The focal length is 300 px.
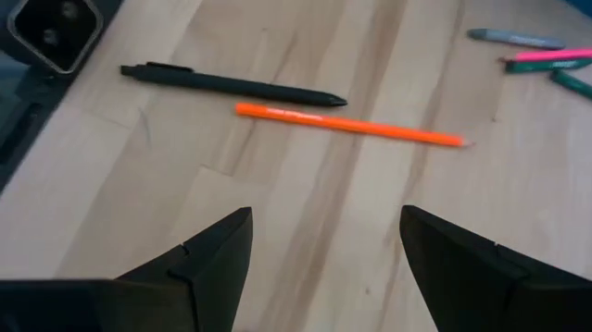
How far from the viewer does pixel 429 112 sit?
0.22 meters

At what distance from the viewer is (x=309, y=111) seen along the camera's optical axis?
0.670 ft

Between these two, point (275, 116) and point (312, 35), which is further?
point (312, 35)

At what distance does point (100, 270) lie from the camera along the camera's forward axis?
0.537 feet

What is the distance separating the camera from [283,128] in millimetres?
199

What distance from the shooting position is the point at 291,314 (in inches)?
6.90

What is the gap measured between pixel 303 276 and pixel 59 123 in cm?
17.1

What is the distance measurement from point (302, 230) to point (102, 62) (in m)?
0.16

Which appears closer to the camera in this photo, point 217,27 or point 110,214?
point 110,214

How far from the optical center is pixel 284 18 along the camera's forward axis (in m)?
0.22

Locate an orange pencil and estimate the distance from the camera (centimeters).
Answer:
(346, 123), 20.4 centimeters

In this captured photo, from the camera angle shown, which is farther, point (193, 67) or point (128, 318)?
point (193, 67)

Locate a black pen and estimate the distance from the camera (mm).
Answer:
(231, 84), 193 mm

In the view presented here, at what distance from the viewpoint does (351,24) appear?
0.23 m

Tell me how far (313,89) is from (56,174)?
0.16m

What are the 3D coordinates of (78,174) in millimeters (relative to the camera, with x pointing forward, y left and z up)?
(172, 125, -5)

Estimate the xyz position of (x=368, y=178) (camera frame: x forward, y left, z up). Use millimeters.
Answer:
(201, -48, -8)

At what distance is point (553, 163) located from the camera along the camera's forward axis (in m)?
0.23

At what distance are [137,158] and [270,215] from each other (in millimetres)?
86
